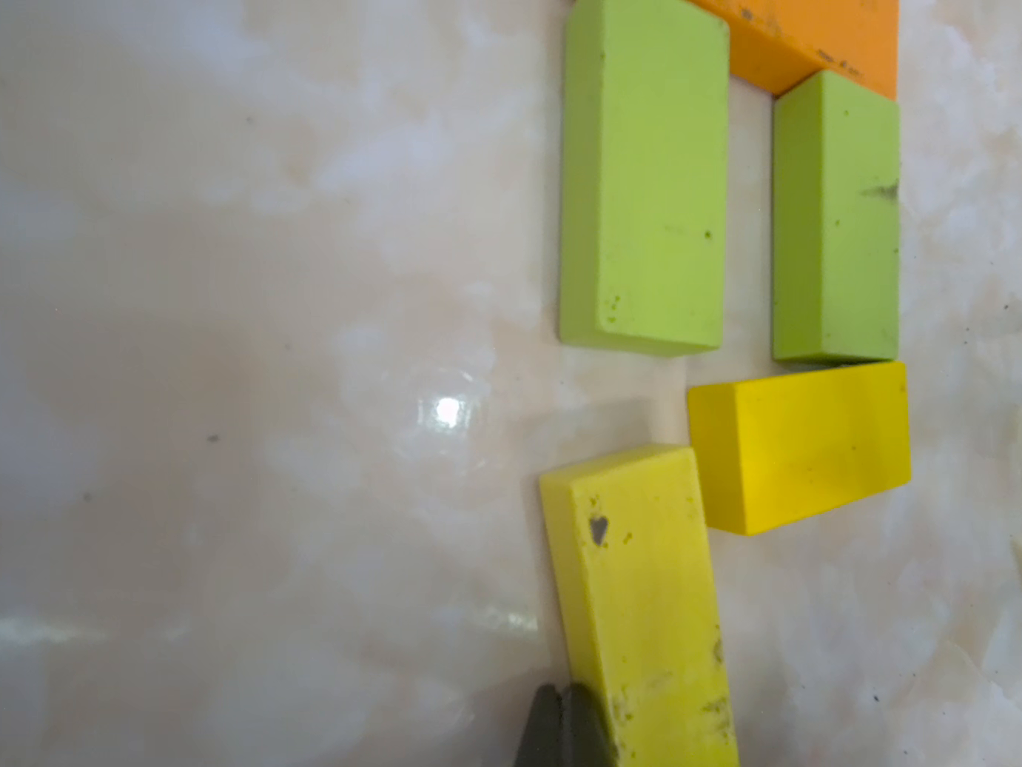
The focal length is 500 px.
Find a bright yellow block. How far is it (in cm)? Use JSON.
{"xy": [801, 447], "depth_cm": 10.9}
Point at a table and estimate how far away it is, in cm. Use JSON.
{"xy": [168, 383], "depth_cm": 7.0}
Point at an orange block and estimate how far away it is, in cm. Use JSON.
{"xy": [821, 38], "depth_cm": 11.1}
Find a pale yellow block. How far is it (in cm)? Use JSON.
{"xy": [638, 615], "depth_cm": 8.8}
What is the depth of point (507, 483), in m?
0.093
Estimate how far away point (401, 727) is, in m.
0.085
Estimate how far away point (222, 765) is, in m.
0.074
